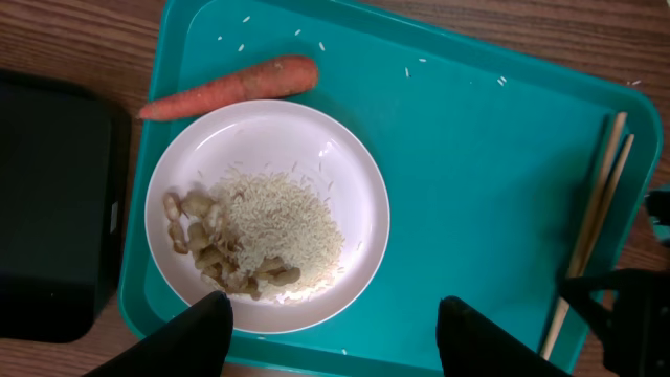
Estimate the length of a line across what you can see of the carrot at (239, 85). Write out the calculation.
Physical size ≈ 12.5 cm
Edges: (140, 109), (316, 68)
Size in pixels = √((316 − 140)² + (109 − 68)²) = 181 px
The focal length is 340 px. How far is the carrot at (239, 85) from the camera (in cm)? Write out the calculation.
Distance = focal length × physical size ÷ size in pixels = 340 × 12.5 ÷ 181 = 23.5 cm
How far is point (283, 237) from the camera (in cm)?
26.5
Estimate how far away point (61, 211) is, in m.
0.262
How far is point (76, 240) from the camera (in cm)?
26.8
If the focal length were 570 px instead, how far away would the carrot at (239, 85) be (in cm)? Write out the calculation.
Distance = focal length × physical size ÷ size in pixels = 570 × 12.5 ÷ 181 = 39.4 cm
